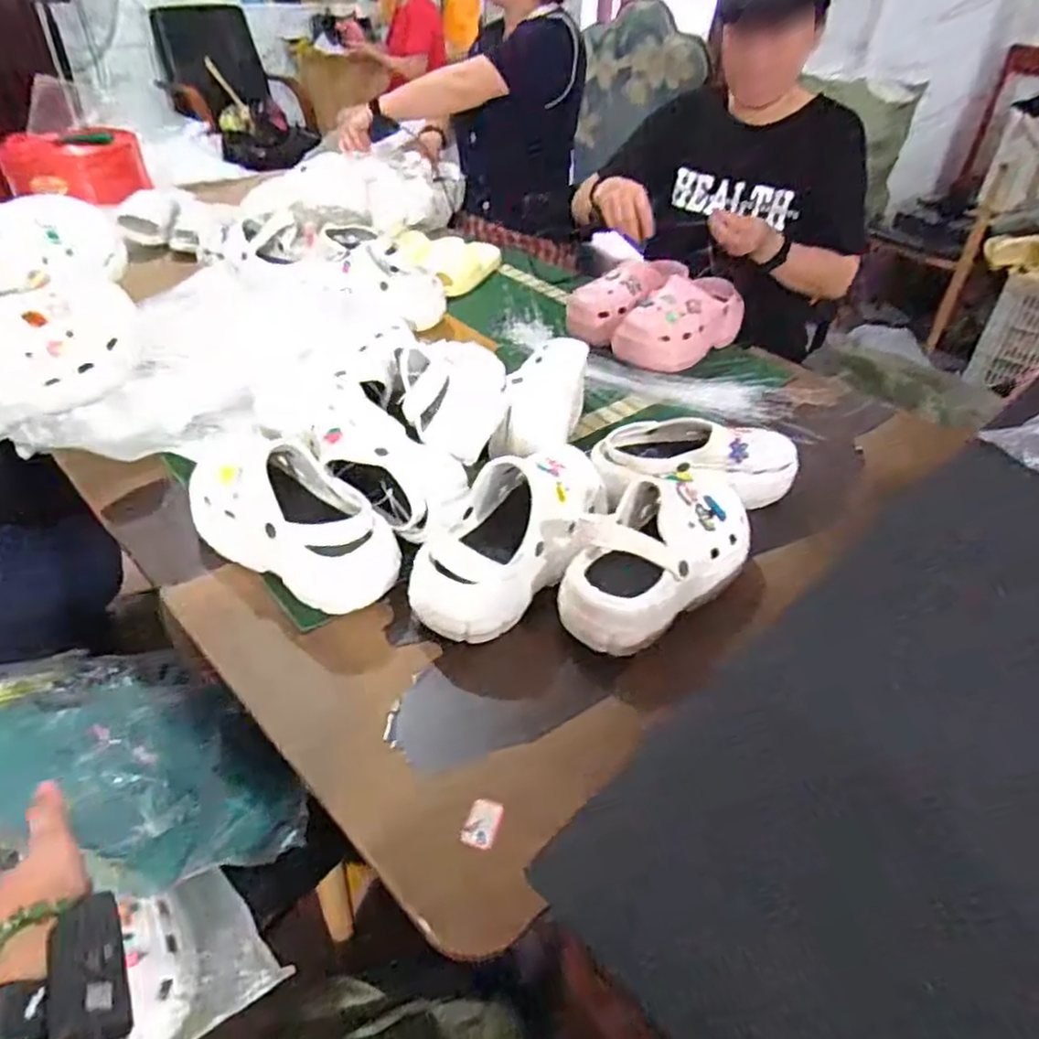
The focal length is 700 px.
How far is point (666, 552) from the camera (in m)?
0.646
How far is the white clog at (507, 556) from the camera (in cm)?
69.5
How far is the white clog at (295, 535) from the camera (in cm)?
69.4
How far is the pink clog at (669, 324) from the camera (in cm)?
112.9
